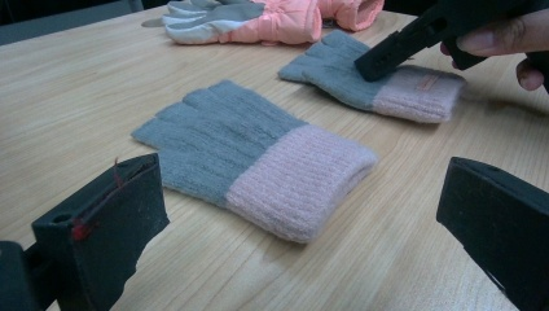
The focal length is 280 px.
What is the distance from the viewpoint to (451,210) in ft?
0.28

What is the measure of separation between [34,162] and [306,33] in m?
0.27

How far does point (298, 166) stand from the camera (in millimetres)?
158

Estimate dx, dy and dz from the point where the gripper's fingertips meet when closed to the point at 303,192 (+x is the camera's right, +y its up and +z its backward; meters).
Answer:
(0.005, -0.011, -0.030)

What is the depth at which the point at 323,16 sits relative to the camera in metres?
0.37

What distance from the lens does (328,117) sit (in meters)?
0.22

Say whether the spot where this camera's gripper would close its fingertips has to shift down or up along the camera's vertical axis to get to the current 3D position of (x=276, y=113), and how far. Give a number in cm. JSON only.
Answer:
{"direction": "up", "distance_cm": 4.0}

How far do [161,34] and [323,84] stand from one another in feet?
0.89

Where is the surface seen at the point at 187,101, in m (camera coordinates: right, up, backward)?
(-0.072, 0.044, -0.230)

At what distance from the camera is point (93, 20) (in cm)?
137.3

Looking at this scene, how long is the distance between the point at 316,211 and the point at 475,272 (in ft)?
0.25

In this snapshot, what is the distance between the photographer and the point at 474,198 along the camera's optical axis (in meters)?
0.07

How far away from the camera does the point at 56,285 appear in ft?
0.20

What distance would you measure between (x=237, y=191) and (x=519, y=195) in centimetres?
11.5

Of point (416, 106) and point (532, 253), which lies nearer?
point (532, 253)

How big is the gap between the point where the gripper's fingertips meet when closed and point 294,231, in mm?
34

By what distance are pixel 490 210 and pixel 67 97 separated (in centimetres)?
31.9

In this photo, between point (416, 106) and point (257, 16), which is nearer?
point (416, 106)

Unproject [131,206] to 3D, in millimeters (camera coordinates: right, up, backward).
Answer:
(-39, -14, -77)

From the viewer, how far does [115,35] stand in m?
0.39

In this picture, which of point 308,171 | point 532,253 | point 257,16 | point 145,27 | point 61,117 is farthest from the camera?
point 145,27

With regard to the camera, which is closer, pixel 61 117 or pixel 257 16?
pixel 61 117

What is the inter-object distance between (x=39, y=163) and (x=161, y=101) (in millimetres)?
100

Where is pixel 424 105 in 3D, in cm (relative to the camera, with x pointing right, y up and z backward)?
(11.0, 3.7, -20.6)

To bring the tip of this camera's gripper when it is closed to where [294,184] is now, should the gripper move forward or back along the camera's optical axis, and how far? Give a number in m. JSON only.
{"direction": "forward", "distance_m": 0.034}

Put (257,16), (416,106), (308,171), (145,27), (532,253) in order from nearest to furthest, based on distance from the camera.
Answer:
(532,253), (308,171), (416,106), (257,16), (145,27)

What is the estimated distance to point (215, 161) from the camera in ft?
0.57
